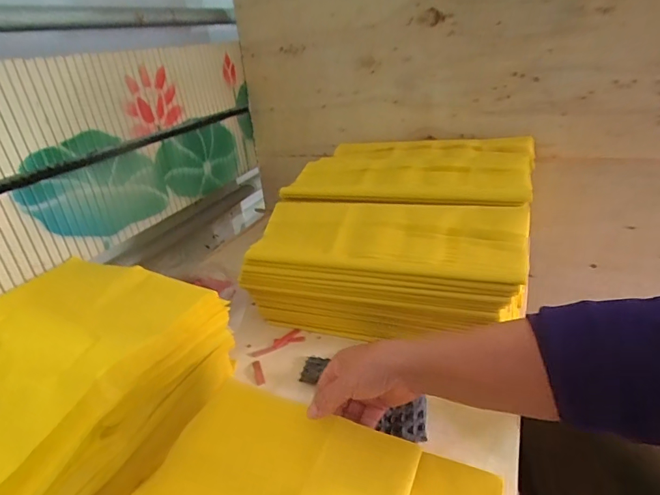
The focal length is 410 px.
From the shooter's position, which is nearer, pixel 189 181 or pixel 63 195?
pixel 63 195

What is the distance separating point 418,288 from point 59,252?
0.521 meters

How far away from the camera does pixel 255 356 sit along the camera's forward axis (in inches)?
23.62

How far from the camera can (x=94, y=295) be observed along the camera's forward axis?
1.674ft

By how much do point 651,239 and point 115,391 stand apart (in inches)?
36.44

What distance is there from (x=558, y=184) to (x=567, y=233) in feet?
0.355

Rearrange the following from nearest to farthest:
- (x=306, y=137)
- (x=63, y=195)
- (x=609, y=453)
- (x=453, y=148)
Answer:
1. (x=609, y=453)
2. (x=63, y=195)
3. (x=453, y=148)
4. (x=306, y=137)

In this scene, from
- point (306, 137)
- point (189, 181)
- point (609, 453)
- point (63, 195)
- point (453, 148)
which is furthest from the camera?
point (306, 137)

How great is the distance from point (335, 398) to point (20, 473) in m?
0.257

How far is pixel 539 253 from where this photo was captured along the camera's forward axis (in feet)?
2.857

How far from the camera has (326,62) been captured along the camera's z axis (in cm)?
88.5

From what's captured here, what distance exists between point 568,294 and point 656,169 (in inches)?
11.27

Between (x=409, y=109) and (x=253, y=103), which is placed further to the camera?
(x=253, y=103)

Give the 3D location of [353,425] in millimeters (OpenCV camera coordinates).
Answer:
(23, 174, 404)

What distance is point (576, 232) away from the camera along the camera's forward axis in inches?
32.87

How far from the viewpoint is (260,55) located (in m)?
0.943

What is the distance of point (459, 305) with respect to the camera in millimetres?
498

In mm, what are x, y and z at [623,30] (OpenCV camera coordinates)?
(512, -378, 723)

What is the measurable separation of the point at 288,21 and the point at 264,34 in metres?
0.087

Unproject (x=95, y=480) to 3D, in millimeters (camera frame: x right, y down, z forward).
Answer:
(-220, 219, 389)

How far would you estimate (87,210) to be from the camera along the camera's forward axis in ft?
2.147

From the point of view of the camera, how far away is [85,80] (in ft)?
2.072

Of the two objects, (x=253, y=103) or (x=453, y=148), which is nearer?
(x=453, y=148)
